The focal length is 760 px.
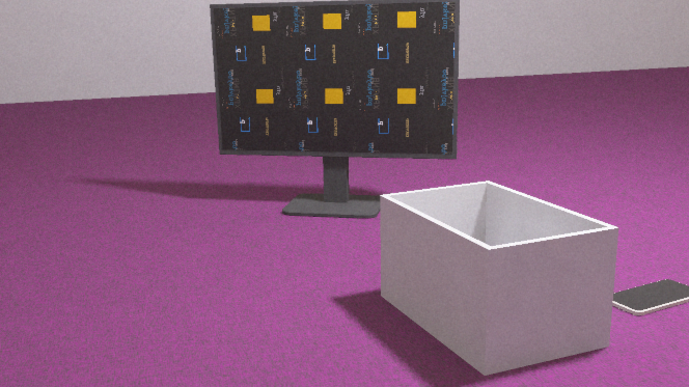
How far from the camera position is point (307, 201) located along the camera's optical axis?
179.0 centimetres

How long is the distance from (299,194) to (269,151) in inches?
5.81

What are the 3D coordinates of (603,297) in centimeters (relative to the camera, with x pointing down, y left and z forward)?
(13.9, -34.5, 102.5)

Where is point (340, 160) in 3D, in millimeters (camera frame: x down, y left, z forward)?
(-76, 9, 1749)

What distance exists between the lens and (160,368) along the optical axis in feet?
3.293

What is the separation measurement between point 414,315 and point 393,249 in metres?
0.108

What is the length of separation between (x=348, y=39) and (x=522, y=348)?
893 mm

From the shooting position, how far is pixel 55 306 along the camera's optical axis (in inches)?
48.01

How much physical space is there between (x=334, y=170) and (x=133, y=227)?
0.470 metres

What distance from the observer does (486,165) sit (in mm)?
2176

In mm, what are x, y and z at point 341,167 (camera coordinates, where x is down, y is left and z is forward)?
(-60, 6, 1753)

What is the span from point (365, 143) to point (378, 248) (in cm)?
32.6

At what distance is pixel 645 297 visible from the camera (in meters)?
1.196

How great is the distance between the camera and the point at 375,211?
1.699m

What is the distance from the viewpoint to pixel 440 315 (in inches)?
41.84

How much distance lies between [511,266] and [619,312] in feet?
1.014

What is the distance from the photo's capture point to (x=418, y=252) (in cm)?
110.1

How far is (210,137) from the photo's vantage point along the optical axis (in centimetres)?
272.8
